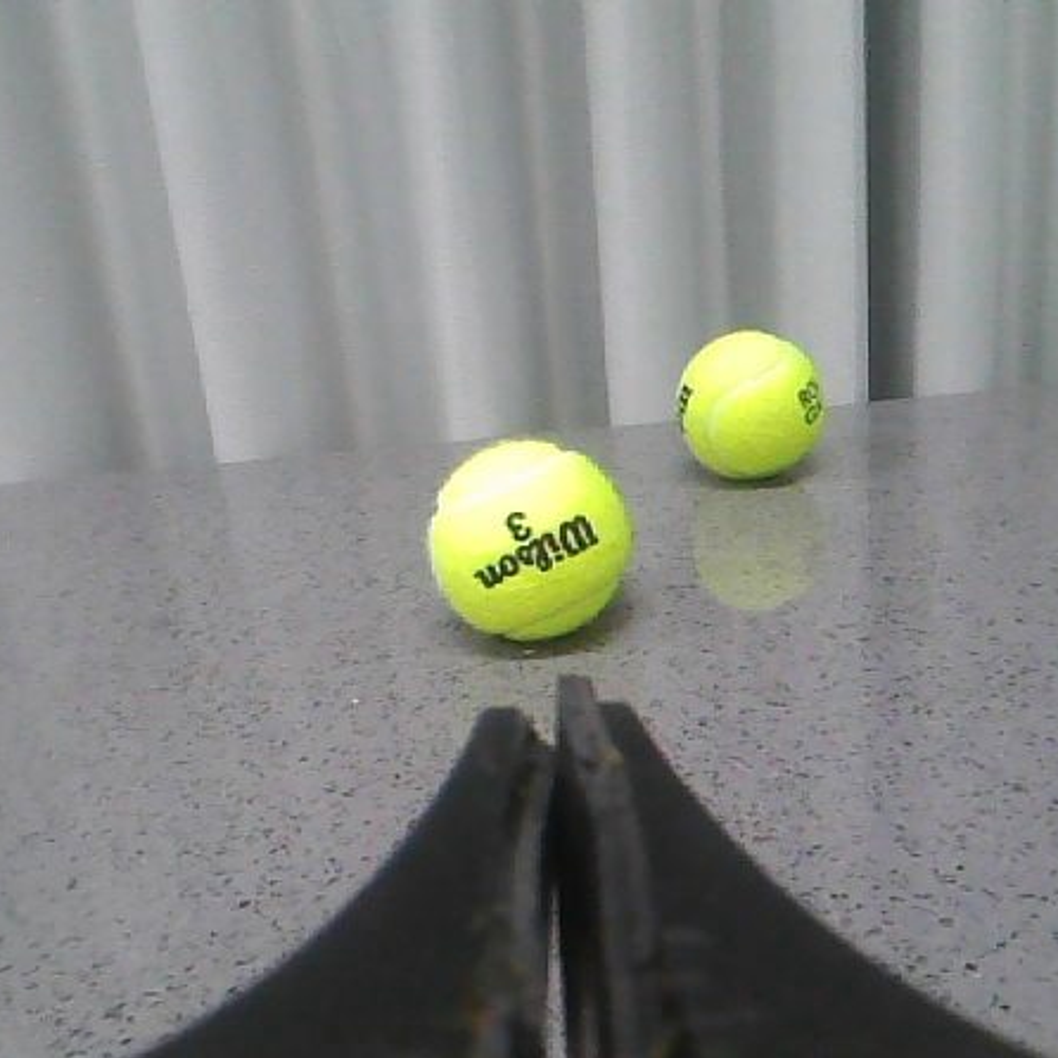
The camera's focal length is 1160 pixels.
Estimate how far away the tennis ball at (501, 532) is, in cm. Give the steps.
Actual span: about 6.5 cm
Endpoints: (435, 510), (622, 572)
Span in the image = sqrt((622 - 435)^2 + (572 - 510)^2) = 197 px
Depth = focal length * actual span / span in the image = 1160 * 6.5 / 197 = 38.3 cm
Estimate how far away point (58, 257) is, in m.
0.656
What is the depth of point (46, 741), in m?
0.367
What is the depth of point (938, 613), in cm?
39.0
